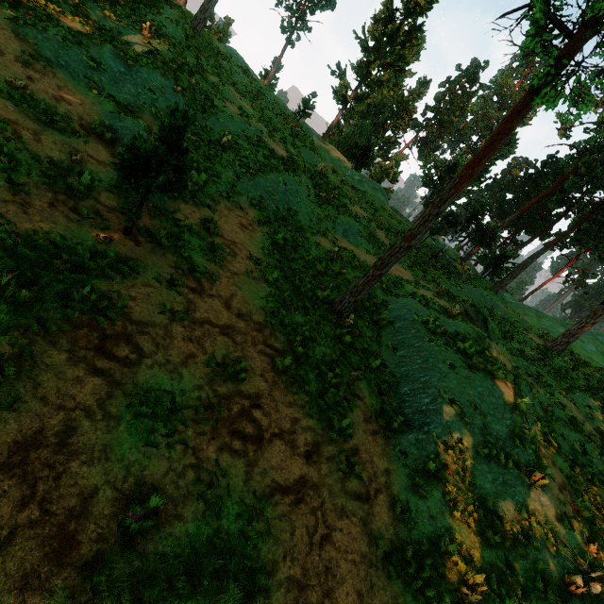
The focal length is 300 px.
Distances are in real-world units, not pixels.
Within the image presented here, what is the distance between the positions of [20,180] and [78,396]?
5571 millimetres

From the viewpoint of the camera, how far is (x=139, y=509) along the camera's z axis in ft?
13.8

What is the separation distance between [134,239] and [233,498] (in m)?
6.90

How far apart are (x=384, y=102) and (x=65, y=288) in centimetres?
6732

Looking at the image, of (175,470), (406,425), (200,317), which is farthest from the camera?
(406,425)

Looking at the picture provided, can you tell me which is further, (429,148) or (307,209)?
(429,148)

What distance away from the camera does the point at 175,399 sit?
233 inches

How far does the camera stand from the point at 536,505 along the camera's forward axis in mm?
8562

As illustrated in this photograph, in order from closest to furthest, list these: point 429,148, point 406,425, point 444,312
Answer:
1. point 406,425
2. point 444,312
3. point 429,148

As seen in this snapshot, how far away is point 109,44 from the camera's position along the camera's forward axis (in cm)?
1348

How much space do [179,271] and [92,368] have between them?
3.82 m

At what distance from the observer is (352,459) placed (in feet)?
25.1

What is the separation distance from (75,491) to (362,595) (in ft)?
17.2

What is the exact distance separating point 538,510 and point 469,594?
12.9ft

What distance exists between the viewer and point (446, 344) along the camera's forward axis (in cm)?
1246

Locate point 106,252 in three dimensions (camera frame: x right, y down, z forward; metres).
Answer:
(-4.70, -1.19, 7.25)

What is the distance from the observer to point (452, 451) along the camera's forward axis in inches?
355

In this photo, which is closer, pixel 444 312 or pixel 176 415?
pixel 176 415

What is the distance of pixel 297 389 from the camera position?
8.36 metres

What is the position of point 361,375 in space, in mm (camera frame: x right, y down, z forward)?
(2046, 2498, 10312)

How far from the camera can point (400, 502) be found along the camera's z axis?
7516 millimetres

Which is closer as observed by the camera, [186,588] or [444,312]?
[186,588]

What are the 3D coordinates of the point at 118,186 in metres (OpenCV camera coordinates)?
(-5.70, -3.59, 9.38)
